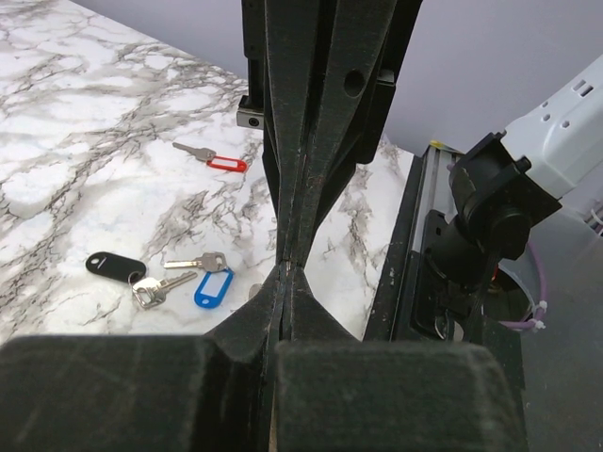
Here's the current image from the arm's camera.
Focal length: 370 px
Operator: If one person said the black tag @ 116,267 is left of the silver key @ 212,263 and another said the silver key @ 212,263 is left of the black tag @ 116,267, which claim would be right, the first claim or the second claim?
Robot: the first claim
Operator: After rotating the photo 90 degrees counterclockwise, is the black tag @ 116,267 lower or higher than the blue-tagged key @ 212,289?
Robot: lower
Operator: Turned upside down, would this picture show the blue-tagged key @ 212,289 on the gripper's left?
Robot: no
